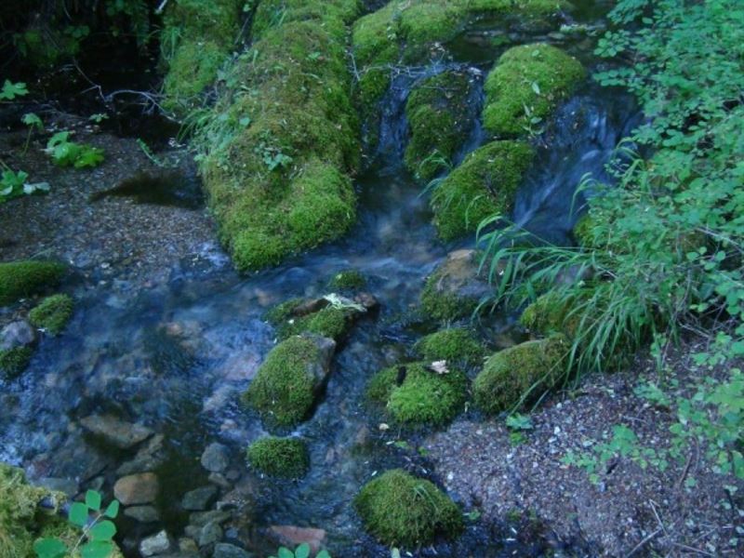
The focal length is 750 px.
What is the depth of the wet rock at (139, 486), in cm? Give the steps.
Edges: (113, 488), (159, 488)
Actual span ≈ 25.4 cm
Span in pixels = 159 − 113 = 46 px
Depth = focal length × actual span / span in pixels = 750 × 25.4 / 46 = 414.1 cm
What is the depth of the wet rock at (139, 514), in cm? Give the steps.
Edges: (123, 513), (158, 511)
Actual span ≈ 18.7 cm
Span in pixels = √((158 − 123)² + (513 − 511)²) = 35 px
Depth = focal length × actual span / span in pixels = 750 × 18.7 / 35 = 400.7 cm
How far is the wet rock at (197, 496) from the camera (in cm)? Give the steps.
Edges: (181, 503), (217, 494)
Actual span ≈ 20.2 cm
Span in pixels = √((217 − 181)² + (503 − 494)²) = 37 px
Depth = focal length × actual span / span in pixels = 750 × 20.2 / 37 = 409.5 cm
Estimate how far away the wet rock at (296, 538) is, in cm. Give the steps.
Edges: (267, 531), (325, 541)
Actual span ≈ 29.8 cm
Span in pixels = √((325 − 267)² + (541 − 531)²) = 59 px
Depth = focal length × actual span / span in pixels = 750 × 29.8 / 59 = 378.8 cm
